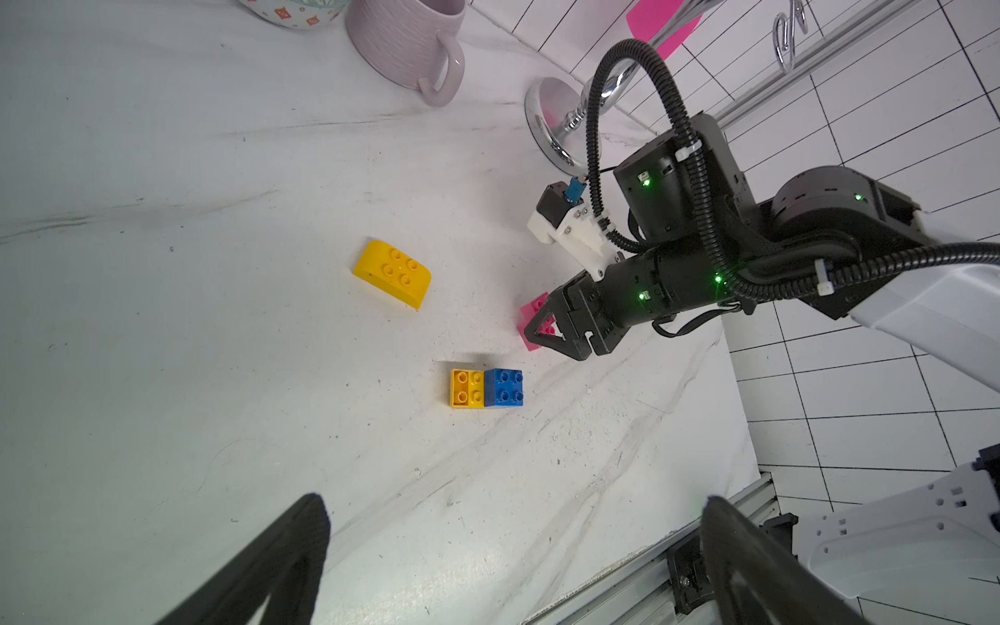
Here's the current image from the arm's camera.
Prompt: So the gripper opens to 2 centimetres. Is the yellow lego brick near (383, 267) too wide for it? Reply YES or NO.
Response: YES

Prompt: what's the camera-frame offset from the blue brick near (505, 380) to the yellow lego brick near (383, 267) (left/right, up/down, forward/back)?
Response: left by 10.3 centimetres / up by 9.4 centimetres / back by 2.5 centimetres

